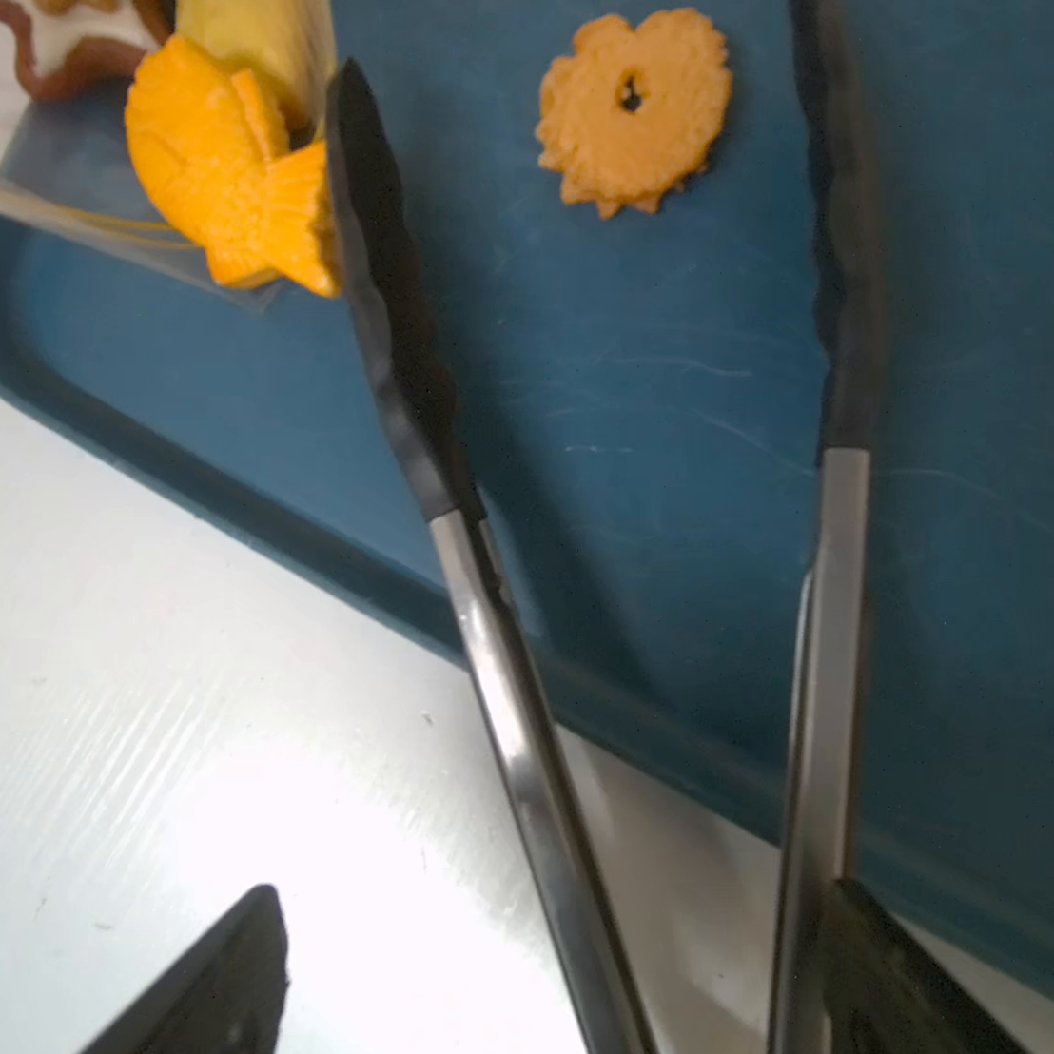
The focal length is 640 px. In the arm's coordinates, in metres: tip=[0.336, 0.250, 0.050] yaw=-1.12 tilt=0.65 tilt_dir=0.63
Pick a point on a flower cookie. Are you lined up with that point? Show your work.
Flower cookie: pixel (634, 125)
Going straight down, the gripper lands at: (555, 896)
Offset right in the image ≈ 0.016 m
Offset up in the image ≈ 0.145 m
Image right, in the arm's axes = (cos(yaw), sin(yaw)) = (cos(-1.12), sin(-1.12)) = (0.436, -0.900)
Image up, in the arm's axes = (-sin(yaw), cos(yaw)) = (0.900, 0.436)
Move = offset right · image right + offset up · image up = 0.016 · (0.436, -0.900) + 0.145 · (0.900, 0.436) = (0.137, 0.049) m
Target = tip + move = (0.336, 0.250) + (0.137, 0.049) = (0.473, 0.299) m
Length of the move = √(0.137² + 0.049²) = 0.145 m
Lined up (within 0.02 m)? 0.145 ≥ 0.02, so no
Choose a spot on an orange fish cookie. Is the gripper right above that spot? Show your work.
Orange fish cookie: pixel (227, 167)
Going straight down, the gripper lands at: (555, 896)
Offset right in the image ≈ -0.074 m
Offset up in the image ≈ 0.138 m
Image right, in the arm's axes = (cos(yaw), sin(yaw)) = (cos(-1.12), sin(-1.12)) = (0.436, -0.900)
Image up, in the arm's axes = (-sin(yaw), cos(yaw)) = (0.900, 0.436)
Move = offset right · image right + offset up · image up = -0.074 · (0.436, -0.900) + 0.138 · (0.900, 0.436) = (0.092, 0.127) m
Target = tip + move = (0.336, 0.250) + (0.092, 0.127) = (0.428, 0.377) m
Length of the move = √(0.092² + 0.127²) = 0.157 m
Lined up (within 0.02 m)? 0.157 ≥ 0.02, so no
